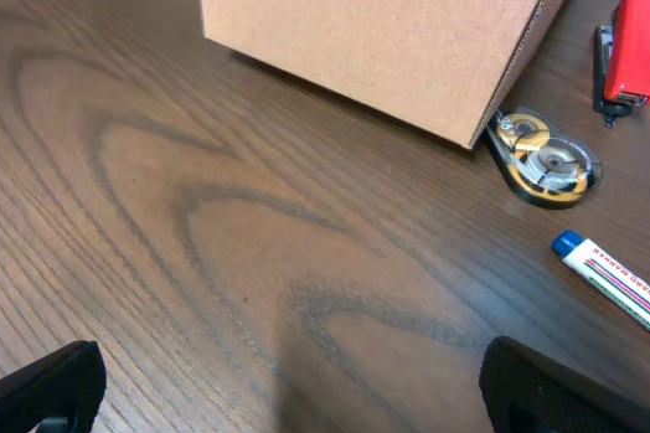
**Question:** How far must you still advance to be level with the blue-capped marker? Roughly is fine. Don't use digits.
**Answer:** Eight centimetres.

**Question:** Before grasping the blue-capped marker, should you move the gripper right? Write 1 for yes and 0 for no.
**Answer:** 1

